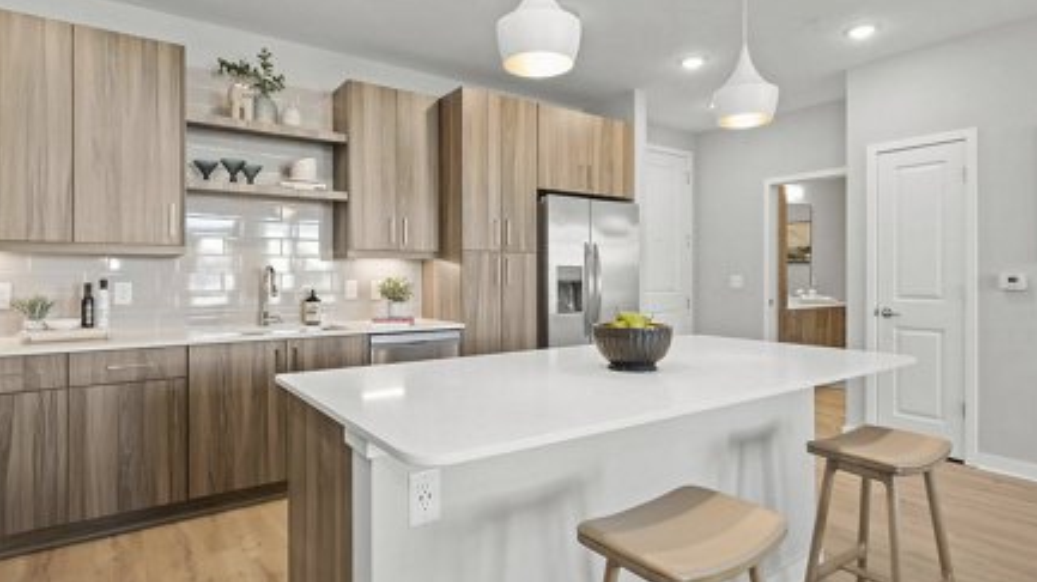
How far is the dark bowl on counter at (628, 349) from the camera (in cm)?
192.9
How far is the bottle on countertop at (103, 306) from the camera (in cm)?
311.8
